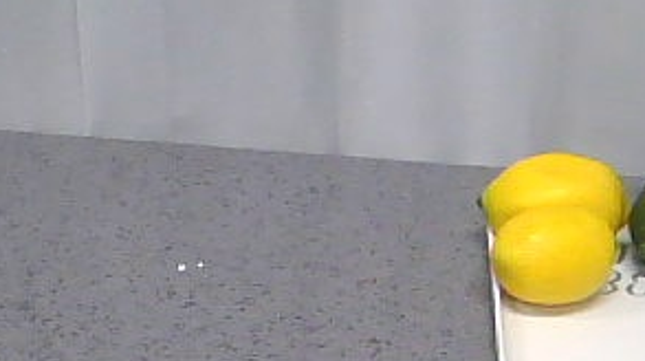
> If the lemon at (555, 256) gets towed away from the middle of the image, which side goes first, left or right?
Right.
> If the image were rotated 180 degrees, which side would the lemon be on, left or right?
Left.
